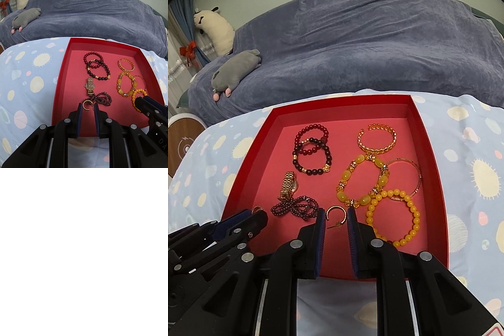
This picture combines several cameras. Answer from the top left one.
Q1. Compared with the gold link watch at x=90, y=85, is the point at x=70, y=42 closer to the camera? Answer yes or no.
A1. No.

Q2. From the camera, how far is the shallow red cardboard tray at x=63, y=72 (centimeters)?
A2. 16.6 cm.

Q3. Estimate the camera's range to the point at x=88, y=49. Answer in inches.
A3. 9.7 in.

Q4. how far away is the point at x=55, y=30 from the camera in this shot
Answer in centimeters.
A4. 58.2 cm.

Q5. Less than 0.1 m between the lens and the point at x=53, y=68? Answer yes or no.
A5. No.

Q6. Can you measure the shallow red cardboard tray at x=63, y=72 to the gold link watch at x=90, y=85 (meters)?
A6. 0.065 m.

